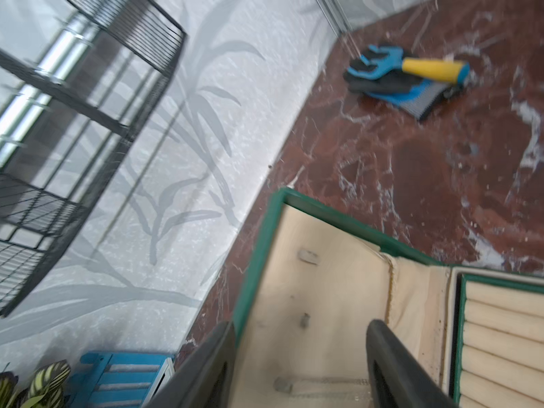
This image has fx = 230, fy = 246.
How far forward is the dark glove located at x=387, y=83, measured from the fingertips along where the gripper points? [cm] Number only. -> 39.2
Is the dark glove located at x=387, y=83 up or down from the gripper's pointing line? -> up
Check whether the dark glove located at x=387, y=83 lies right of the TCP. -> yes
